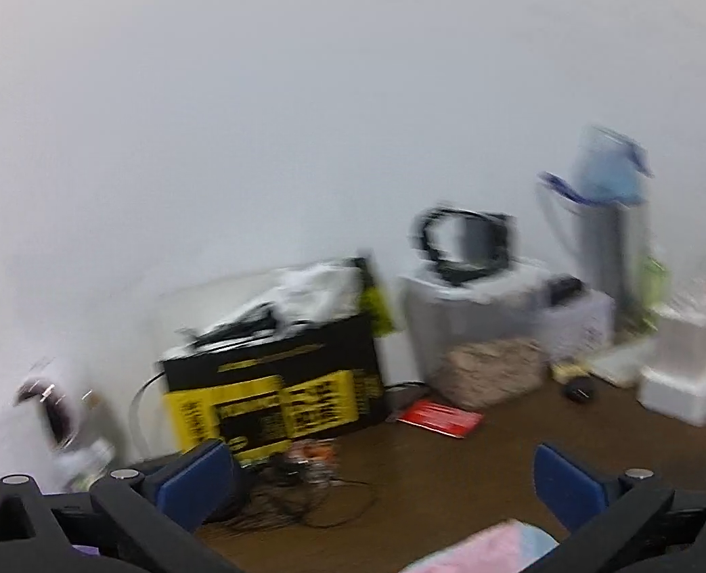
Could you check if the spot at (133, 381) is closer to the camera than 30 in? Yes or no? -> yes
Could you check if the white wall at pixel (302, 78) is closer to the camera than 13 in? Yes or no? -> no
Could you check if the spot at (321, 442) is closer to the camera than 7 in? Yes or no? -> no
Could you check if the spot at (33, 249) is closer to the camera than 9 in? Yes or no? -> no
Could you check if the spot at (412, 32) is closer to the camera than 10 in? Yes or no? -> no
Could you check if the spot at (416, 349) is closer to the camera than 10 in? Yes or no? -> no
